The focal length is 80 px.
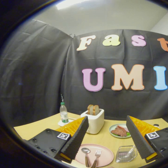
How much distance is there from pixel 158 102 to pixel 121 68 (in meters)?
0.550

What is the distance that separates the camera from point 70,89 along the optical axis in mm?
965

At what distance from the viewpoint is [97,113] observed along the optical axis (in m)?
0.516

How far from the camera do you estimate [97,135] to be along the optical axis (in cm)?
41.3

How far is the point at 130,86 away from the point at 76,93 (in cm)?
61.8

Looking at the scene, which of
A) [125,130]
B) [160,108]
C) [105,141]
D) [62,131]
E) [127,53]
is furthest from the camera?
[127,53]

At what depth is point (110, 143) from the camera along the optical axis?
0.988ft

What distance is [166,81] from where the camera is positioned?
0.404 meters

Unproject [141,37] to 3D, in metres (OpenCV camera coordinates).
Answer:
(0.608, -0.683, 0.546)

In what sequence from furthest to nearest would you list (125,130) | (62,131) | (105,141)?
(125,130)
(105,141)
(62,131)

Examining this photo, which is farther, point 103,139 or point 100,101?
point 100,101

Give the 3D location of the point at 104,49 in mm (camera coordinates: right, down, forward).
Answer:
(208, -460, 773)

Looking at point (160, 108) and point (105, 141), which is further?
point (160, 108)

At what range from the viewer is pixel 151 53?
498 millimetres

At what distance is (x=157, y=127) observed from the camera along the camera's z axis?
282 millimetres

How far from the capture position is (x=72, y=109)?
3.079 ft

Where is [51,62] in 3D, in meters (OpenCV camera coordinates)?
(-0.467, -0.320, 0.934)

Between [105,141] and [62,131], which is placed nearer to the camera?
[62,131]

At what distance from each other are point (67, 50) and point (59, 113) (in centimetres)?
99.8

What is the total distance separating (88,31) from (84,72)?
85.0 centimetres

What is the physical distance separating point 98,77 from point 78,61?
37.2 centimetres

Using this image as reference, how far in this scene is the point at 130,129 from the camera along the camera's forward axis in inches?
3.26

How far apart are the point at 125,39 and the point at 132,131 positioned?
98.4cm
